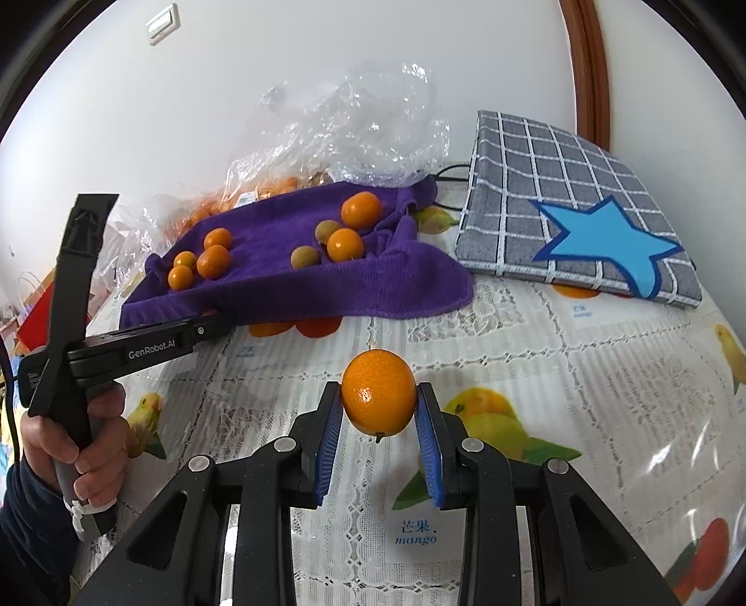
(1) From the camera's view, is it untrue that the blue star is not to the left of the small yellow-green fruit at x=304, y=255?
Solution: No
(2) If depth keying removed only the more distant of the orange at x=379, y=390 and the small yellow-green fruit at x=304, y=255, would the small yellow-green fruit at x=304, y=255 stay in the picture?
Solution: No
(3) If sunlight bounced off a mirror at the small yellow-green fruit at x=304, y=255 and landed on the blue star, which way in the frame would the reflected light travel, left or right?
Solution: Right
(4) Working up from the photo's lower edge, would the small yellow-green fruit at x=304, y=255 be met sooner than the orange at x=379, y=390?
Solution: No
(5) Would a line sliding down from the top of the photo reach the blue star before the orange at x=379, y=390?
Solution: Yes
